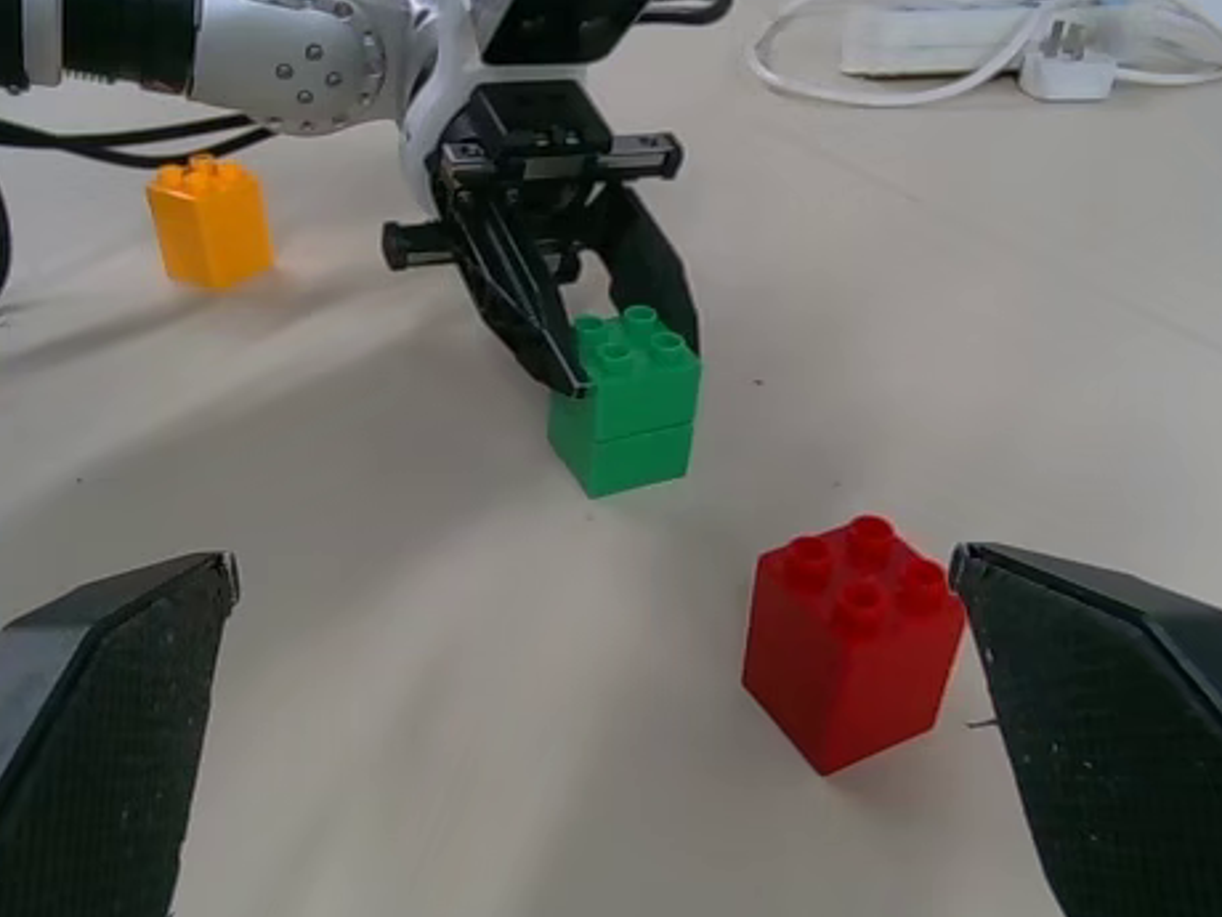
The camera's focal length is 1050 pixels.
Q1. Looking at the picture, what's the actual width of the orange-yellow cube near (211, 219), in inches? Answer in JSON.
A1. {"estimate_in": 1.8}

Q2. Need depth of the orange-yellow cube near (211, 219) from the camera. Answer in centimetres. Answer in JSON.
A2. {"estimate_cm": 41.0}

